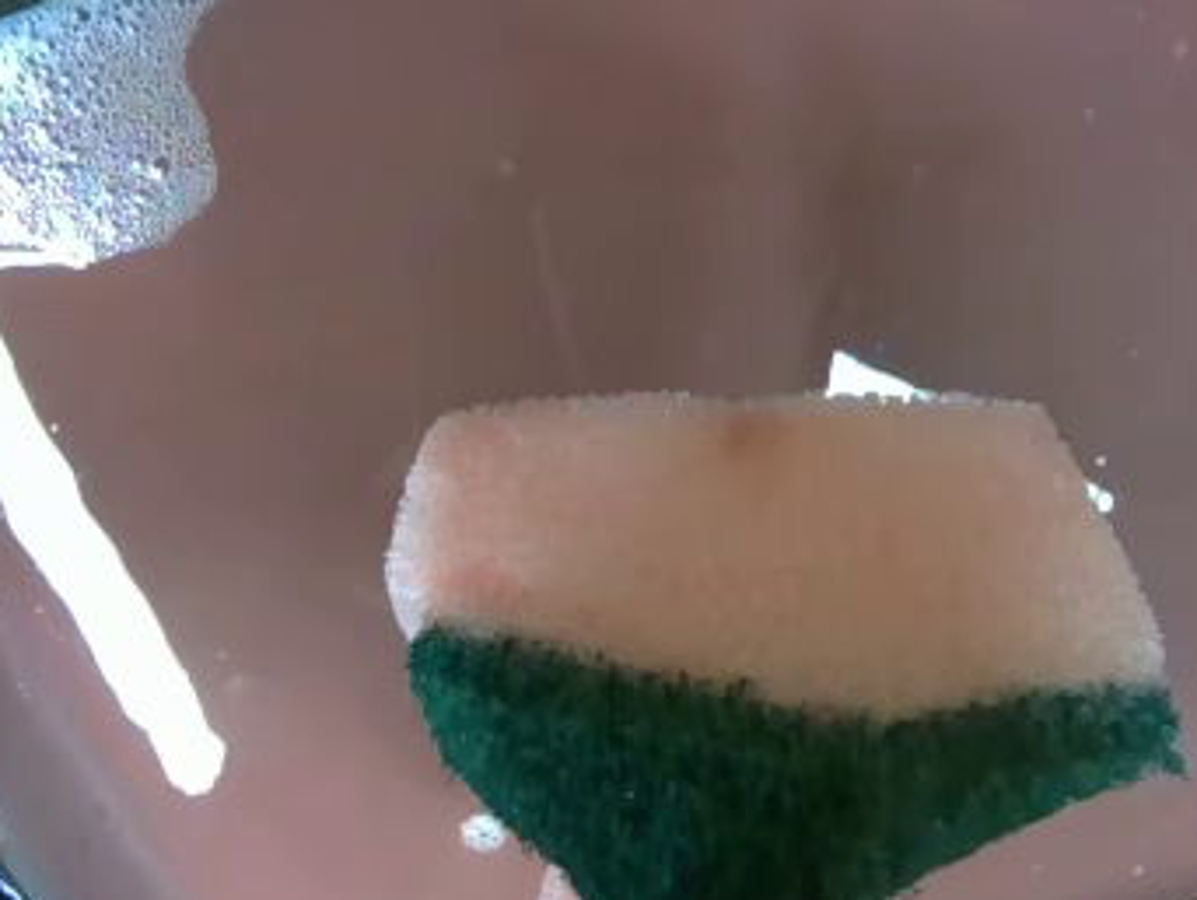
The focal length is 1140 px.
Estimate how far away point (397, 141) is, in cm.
12.5
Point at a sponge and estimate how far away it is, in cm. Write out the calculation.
Position in the image: (785, 649)
Endpoints: (460, 776), (1101, 520)
Size in pixels = √((1101 − 460)² + (776 − 520)²) = 690 px
Real size ≈ 4.9 cm
Depth = focal length × real size ÷ size in pixels = 1140 × 4.9 ÷ 690 = 8.1 cm
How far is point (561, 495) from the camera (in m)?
0.080
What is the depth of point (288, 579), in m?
0.145
